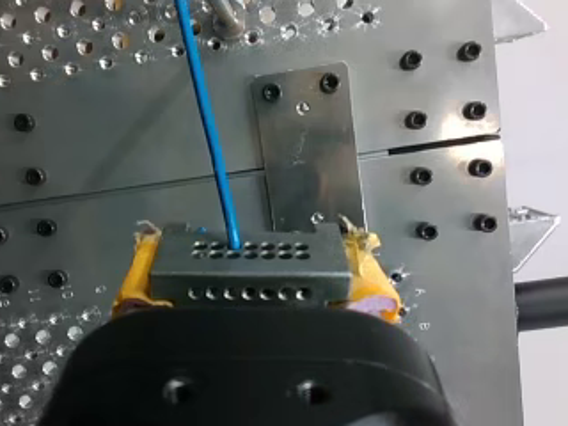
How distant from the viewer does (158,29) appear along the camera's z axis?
30.6 centimetres

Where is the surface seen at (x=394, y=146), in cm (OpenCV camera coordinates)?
(6.3, -3.8, 31.0)

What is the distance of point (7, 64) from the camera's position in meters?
0.310

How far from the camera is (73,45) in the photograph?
0.308 meters

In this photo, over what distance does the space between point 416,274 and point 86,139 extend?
21.2 cm

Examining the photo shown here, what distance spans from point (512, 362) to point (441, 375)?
41 mm

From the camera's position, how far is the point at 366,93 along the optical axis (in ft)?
1.004

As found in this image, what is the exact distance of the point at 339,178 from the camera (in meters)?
0.310

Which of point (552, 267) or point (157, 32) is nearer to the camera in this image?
point (157, 32)

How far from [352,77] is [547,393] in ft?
0.769

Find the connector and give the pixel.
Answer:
(247, 261)

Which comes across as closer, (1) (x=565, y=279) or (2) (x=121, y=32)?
(2) (x=121, y=32)

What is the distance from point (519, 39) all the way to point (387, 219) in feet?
0.416

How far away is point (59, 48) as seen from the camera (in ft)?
1.013

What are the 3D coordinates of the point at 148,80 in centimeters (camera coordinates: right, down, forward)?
(-7.9, -7.7, 31.0)

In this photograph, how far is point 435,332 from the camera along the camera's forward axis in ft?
1.063

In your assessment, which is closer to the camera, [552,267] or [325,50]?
[325,50]

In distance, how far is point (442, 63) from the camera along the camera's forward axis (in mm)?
302
